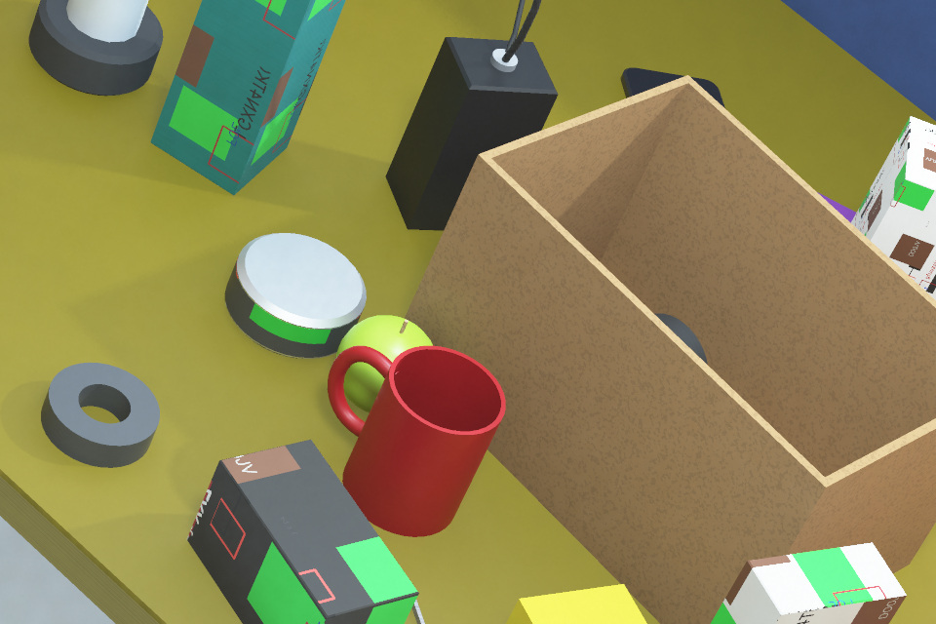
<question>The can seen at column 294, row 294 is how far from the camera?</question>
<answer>6.7 feet</answer>
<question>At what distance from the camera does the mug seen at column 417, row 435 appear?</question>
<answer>6.3 feet</answer>
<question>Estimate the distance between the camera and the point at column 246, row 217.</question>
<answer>7.0 feet</answer>
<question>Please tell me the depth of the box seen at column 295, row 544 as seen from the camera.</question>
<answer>6.1 feet</answer>
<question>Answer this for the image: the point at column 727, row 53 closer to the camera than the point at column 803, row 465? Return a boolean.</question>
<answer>false</answer>
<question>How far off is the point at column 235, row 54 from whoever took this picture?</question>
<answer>6.9 feet</answer>
